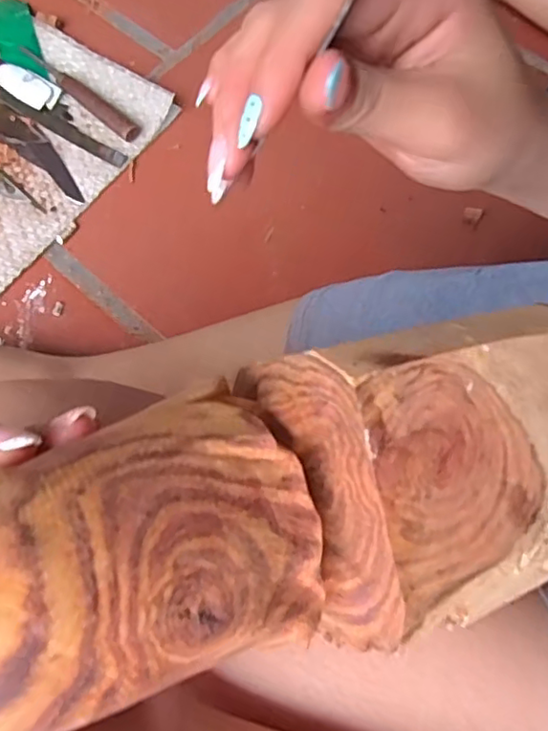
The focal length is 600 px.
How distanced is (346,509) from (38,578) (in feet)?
0.277

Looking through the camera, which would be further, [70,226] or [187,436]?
[70,226]

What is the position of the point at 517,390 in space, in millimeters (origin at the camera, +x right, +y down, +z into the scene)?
(76, 6, 198)

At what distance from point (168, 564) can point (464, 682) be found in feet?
0.517

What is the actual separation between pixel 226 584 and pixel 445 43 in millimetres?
161

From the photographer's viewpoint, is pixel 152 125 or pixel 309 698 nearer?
pixel 309 698

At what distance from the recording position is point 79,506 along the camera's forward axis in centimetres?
13.4

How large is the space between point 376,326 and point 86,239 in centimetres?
30.9

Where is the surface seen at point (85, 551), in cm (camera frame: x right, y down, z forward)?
(-3.9, 3.7, 13.0)

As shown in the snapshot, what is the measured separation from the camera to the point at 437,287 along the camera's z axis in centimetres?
39.2

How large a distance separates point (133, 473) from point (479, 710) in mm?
178

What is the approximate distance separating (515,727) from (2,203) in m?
0.543

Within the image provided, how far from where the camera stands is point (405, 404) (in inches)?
6.83

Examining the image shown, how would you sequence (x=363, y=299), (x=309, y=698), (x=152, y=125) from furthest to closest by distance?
(x=152, y=125) > (x=363, y=299) > (x=309, y=698)

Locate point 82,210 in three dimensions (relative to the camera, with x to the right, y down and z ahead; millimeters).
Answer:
(-185, -150, 554)

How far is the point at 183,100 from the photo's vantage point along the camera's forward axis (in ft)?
1.934

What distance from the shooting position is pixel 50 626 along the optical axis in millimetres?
124

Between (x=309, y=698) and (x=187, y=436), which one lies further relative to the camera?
(x=309, y=698)

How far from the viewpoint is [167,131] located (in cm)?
58.4

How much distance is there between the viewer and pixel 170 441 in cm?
15.5

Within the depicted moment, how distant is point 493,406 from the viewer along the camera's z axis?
192 millimetres

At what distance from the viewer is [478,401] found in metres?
0.189

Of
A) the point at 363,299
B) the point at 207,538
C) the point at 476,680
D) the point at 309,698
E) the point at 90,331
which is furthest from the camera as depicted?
the point at 90,331
